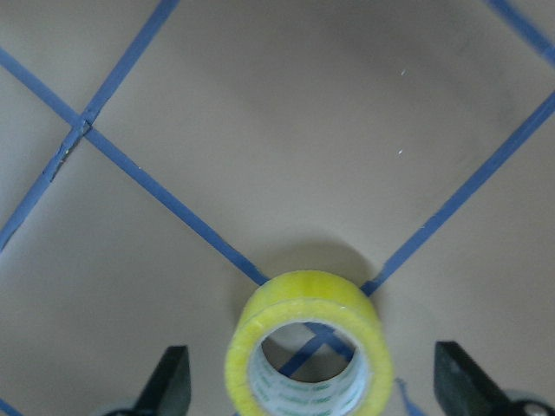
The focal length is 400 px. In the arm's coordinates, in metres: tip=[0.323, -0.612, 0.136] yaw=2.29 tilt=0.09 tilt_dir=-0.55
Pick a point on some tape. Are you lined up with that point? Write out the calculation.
Tape: pixel (303, 296)
Where the gripper would land: (312, 258)
Gap right in the image ≈ -0.005 m
Gap up in the image ≈ -0.014 m
Image right, in the arm's axes = (cos(yaw), sin(yaw)) = (cos(2.29), sin(2.29)) = (-0.659, 0.752)
Image up, in the arm's axes = (-sin(yaw), cos(yaw)) = (-0.752, -0.659)
Move = gap right × image right + gap up × image up = -0.005 × (-0.659, 0.752) + (-0.014) × (-0.752, -0.659) = (0.014, 0.005) m
Goal = tip + move = (0.323, -0.612) + (0.014, 0.005) = (0.337, -0.607) m
Length of the move = √(0.014² + 0.005²) = 0.015 m
Lined up (within 0.02 m)? 0.015 < 0.02, so yes
